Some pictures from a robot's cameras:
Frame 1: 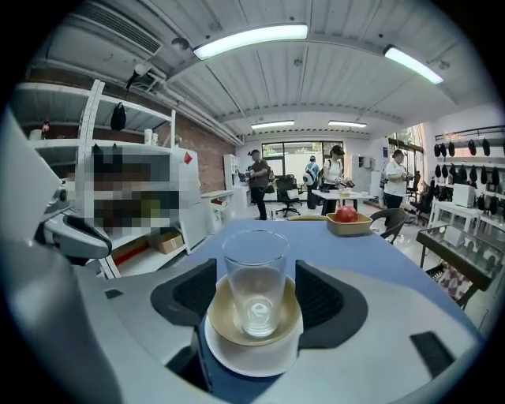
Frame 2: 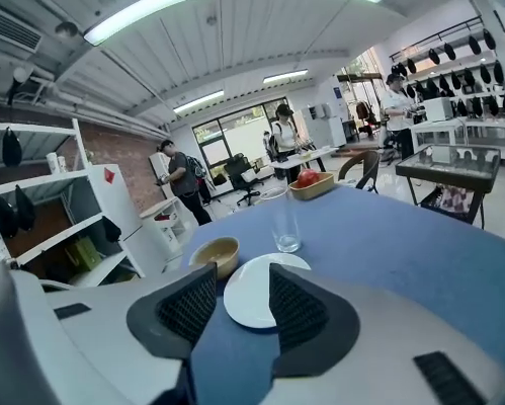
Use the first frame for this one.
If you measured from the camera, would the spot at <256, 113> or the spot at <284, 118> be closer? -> The spot at <256, 113> sits closer.
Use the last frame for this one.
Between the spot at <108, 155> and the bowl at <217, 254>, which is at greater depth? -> The spot at <108, 155>, it's more distant.
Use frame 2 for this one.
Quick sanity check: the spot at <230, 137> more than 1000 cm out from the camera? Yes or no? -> no
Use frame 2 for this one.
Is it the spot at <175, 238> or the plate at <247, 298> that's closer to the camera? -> The nearer one is the plate at <247, 298>.
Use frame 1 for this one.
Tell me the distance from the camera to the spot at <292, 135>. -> Around 425 cm.
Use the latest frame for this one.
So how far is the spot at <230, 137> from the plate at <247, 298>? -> Estimated: 490 cm.
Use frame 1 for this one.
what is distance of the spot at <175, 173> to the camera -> About 140 cm from the camera.
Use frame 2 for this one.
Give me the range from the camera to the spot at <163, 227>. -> 217 cm or so.
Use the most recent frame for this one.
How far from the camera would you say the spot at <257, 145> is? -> About 475 cm.
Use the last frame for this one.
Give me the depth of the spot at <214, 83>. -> Estimated at 266 cm.
